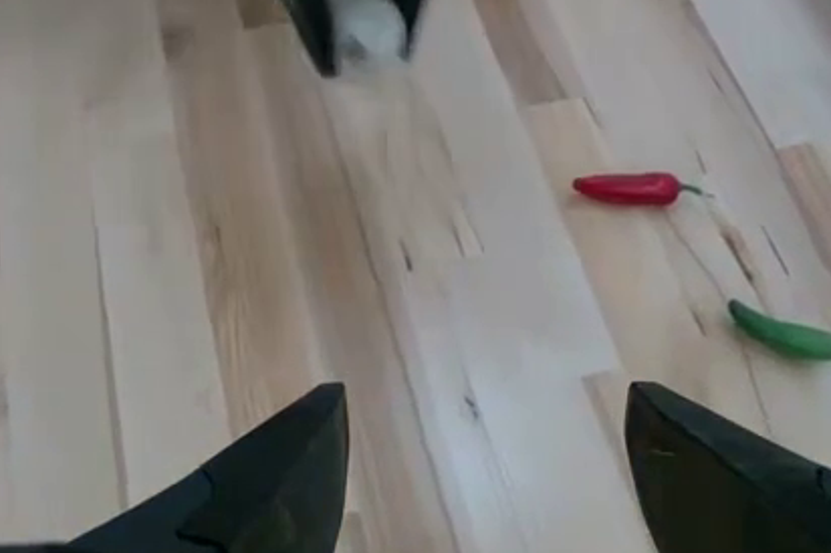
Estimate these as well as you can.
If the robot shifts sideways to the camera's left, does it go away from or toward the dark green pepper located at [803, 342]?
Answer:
away from
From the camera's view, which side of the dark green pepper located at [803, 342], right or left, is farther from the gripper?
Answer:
right
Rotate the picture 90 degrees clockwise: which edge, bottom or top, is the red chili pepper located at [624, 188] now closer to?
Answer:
bottom
